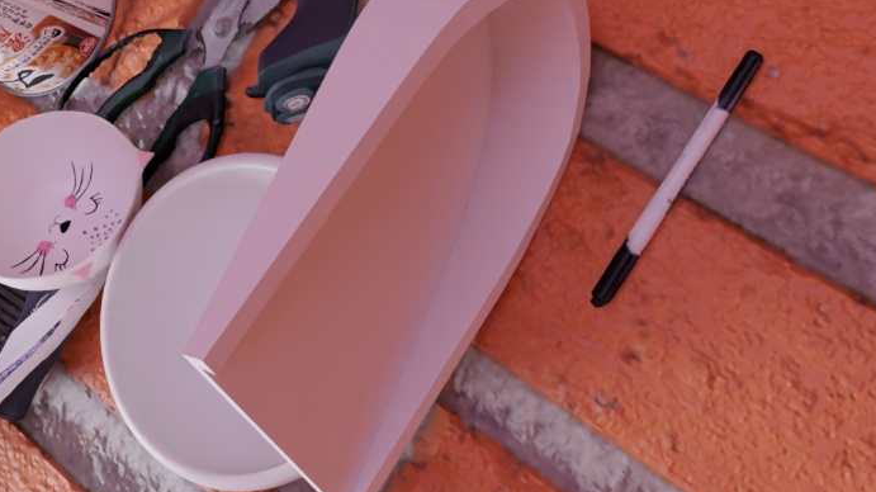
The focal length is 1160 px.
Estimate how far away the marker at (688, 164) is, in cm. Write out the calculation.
Edge pixels: (759, 52), (594, 306)
Real size across the view ≈ 15.3 cm
Apparent size = √((759 − 594)² + (306 − 52)²) = 303 px
Depth = focal length × real size / apparent size = 1160 × 15.3 / 303 = 58.6 cm
